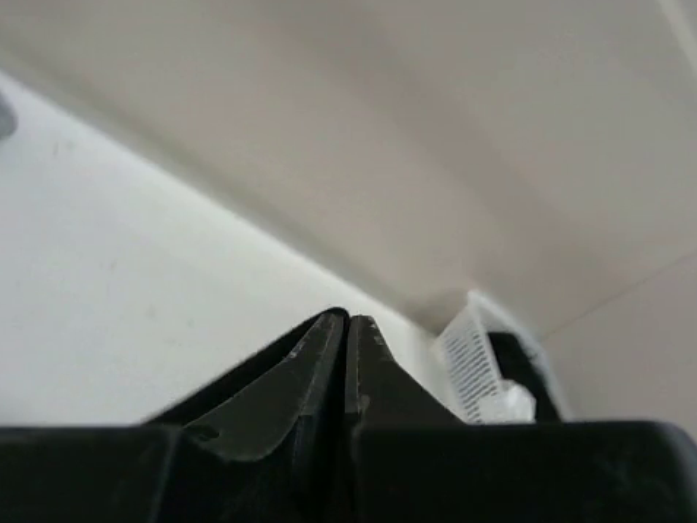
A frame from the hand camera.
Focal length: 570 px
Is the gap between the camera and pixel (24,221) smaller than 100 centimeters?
Yes
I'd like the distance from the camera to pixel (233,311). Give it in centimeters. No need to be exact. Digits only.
63
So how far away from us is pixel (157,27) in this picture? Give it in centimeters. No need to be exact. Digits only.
59
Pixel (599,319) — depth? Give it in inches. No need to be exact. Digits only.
40
